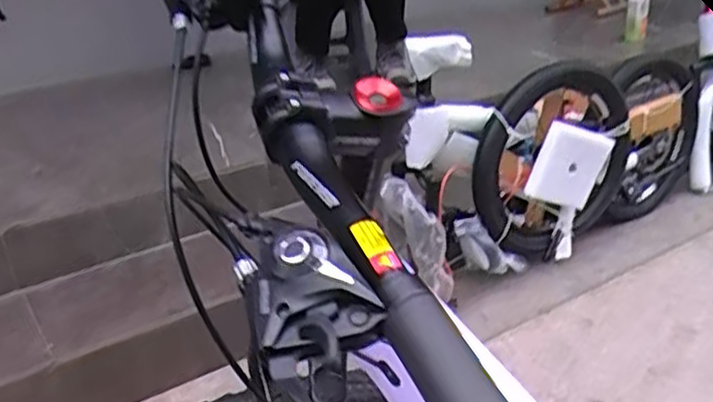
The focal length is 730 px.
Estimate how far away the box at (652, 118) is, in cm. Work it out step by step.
Edge pixels: (629, 125), (681, 106)
Physical size ≈ 12.6 cm
Size in pixels = √((681 - 629)² + (125 - 106)²) = 55 px
Depth = focal length · physical size / size in pixels = 730 · 12.6 / 55 = 167.2 cm
